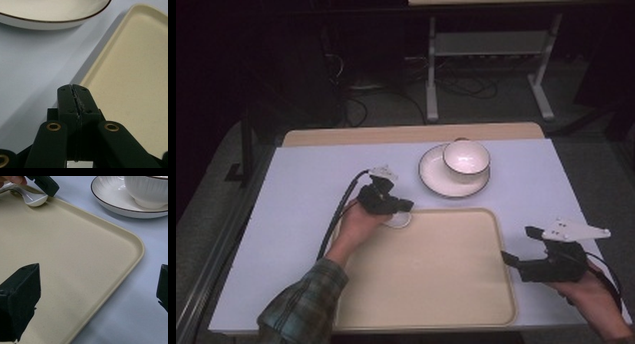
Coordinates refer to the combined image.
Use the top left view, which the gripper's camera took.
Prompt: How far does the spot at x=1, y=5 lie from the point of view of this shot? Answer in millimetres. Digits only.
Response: 157

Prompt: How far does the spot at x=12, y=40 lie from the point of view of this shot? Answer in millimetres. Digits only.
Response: 148

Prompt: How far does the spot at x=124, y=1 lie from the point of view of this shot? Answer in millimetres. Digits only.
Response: 251

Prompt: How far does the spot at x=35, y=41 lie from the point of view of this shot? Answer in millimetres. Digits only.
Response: 157

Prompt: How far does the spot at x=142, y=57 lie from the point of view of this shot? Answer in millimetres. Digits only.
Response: 195

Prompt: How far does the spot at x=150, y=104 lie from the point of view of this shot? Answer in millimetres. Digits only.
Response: 164

